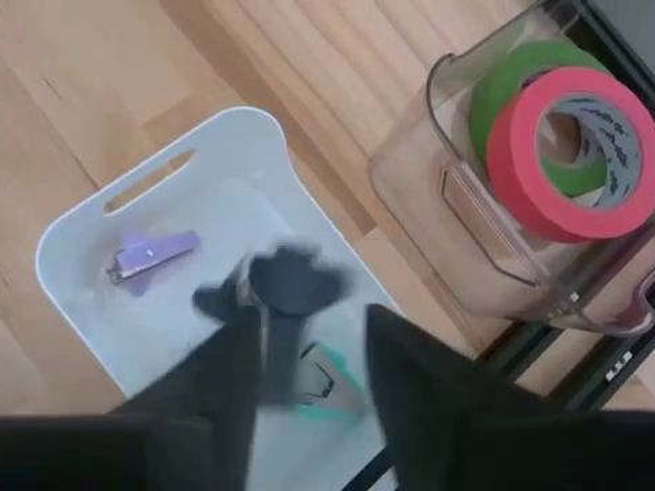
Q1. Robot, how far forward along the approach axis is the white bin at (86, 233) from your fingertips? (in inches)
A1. Approximately 4.5 inches.

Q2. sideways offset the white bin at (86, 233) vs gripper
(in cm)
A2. Left: 10.4 centimeters.

